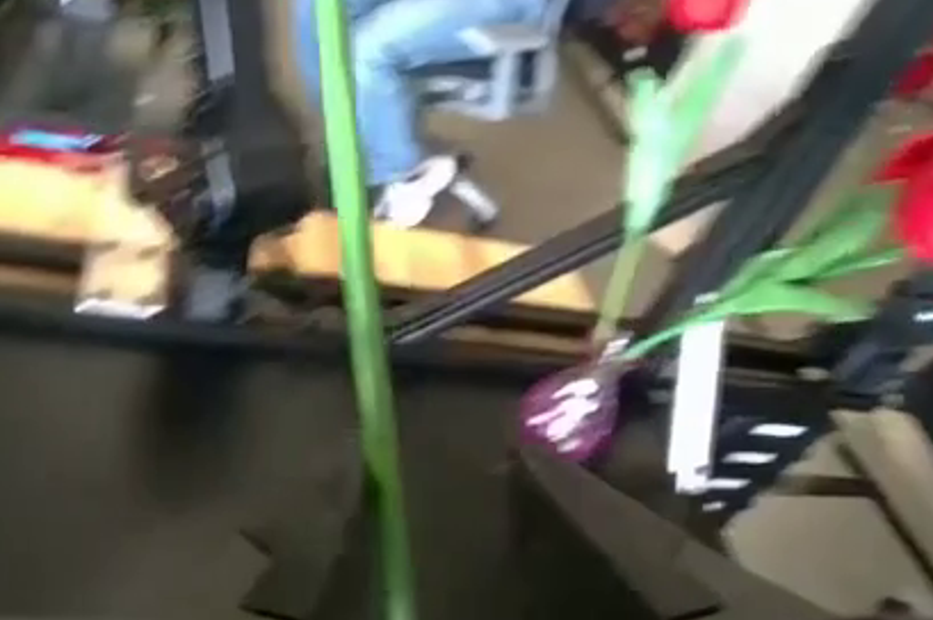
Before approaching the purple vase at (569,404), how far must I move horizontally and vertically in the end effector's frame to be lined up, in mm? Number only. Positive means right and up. [+117, -150]
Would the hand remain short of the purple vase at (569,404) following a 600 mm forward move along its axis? no
